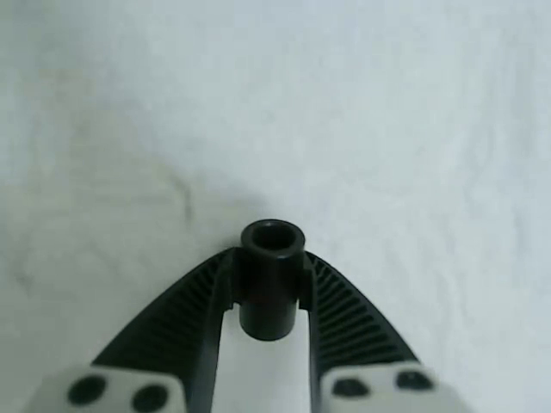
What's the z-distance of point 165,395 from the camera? 0.071 metres
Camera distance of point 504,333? 0.134 metres
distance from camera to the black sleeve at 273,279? 0.118 metres
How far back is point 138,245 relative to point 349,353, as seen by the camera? 0.047 metres
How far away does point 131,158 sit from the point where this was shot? 0.131 metres
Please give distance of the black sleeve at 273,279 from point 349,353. 0.037 metres
